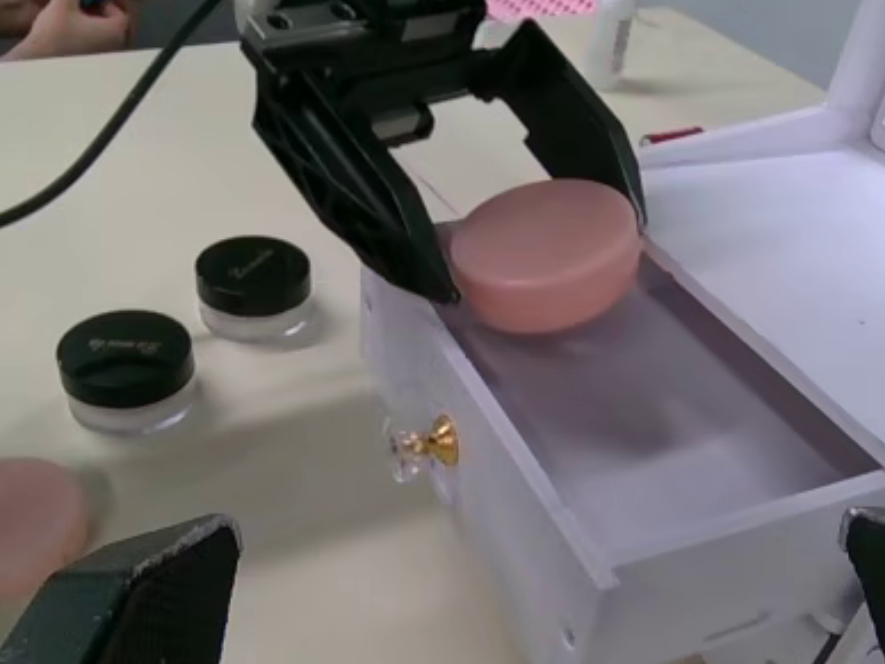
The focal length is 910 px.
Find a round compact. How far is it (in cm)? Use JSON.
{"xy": [128, 370], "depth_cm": 35.4}
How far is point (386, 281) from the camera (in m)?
0.258
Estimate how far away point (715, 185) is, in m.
0.298
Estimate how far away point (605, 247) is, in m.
0.236
